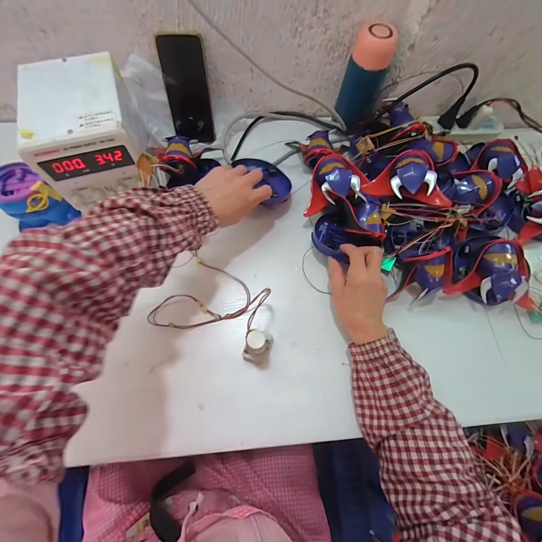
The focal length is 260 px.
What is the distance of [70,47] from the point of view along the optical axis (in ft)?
1.394

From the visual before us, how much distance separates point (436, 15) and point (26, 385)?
635mm

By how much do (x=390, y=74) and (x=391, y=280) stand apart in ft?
1.228

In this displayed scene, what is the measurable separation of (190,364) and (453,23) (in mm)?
642

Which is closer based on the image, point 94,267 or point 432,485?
point 94,267

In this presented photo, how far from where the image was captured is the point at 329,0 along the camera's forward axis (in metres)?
0.399

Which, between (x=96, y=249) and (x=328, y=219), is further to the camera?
(x=328, y=219)

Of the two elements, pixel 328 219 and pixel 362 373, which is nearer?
pixel 362 373

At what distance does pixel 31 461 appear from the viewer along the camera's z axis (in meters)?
0.146

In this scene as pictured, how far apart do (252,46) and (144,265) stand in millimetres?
427

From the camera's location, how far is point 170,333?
388 mm

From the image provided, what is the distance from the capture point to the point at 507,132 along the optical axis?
0.542m

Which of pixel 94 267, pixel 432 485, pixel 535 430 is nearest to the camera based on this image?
pixel 94 267

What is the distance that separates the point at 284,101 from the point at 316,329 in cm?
45.7

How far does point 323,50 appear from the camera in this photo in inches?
18.08

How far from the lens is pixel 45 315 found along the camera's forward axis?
184 millimetres

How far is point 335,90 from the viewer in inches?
20.59

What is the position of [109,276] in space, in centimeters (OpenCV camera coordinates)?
(-13.3, 0.4, 21.8)

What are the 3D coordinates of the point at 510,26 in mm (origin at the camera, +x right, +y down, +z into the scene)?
(370, -378, 409)

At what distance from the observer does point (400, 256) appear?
423 mm

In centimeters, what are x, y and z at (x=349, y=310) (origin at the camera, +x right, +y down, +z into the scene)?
(10.6, 5.4, 35.7)

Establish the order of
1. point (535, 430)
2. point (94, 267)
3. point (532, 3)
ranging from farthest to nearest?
point (535, 430)
point (532, 3)
point (94, 267)

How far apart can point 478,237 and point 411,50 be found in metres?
0.325
